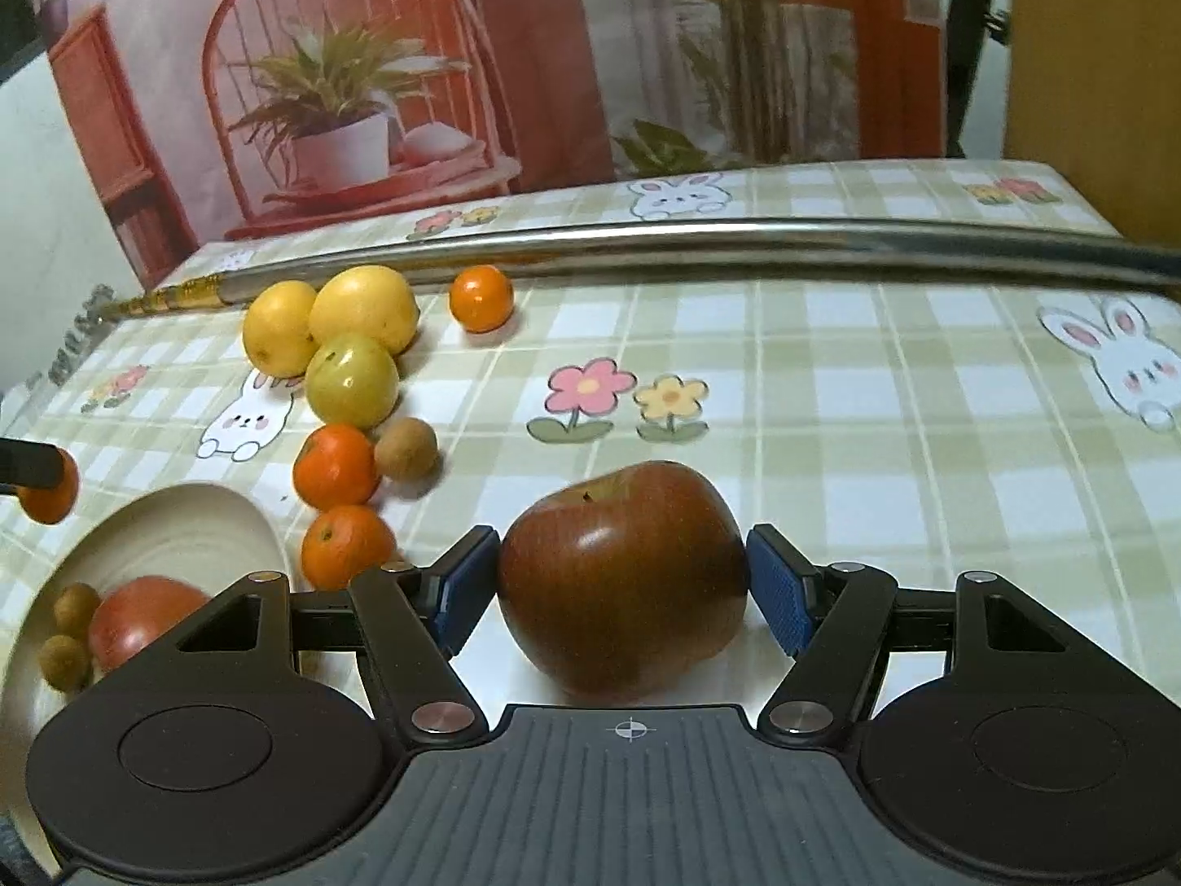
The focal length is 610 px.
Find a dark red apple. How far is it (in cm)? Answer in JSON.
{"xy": [624, 576], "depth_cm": 11.4}
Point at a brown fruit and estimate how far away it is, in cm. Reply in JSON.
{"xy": [406, 448], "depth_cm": 24.3}
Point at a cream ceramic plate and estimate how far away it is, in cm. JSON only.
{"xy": [196, 519], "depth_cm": 23.5}
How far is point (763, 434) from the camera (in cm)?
23.9
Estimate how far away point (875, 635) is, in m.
0.073
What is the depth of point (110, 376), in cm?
41.3
